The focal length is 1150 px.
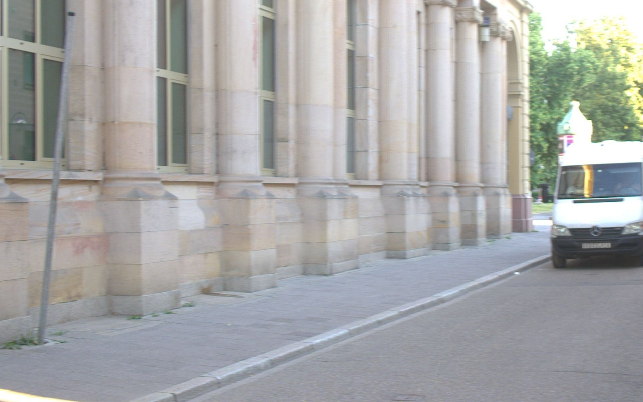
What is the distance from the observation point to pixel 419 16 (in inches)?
922

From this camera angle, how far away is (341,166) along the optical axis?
18910 mm

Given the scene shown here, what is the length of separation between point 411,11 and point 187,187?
952cm

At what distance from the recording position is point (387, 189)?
74.1 ft

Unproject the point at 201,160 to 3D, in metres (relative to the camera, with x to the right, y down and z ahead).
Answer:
(-1.60, -0.49, 15.62)

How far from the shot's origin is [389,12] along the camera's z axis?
74.8 ft

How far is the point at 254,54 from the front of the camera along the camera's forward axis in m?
15.8

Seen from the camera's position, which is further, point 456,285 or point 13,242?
point 456,285

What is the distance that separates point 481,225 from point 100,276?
17.3 m

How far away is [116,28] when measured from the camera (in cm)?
1295

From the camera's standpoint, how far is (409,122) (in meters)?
22.8

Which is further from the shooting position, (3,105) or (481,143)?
(481,143)

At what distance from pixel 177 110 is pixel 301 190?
12.3 ft

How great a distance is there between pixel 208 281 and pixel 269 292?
3.58ft

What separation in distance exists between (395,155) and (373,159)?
0.67 meters

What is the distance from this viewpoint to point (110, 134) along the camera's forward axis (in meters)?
13.0

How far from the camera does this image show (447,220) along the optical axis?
1021 inches

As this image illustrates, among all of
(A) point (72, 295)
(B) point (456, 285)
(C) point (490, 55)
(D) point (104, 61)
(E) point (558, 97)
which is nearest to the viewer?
(A) point (72, 295)

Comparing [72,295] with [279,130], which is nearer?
[72,295]

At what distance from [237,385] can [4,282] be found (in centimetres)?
240

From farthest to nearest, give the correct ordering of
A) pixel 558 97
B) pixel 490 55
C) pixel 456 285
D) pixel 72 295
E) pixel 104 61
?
pixel 558 97, pixel 490 55, pixel 456 285, pixel 104 61, pixel 72 295

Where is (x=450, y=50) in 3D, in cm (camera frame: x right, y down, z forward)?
(297, -330, 2600)

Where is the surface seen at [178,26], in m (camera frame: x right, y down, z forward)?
(-1.88, -2.26, 15.31)
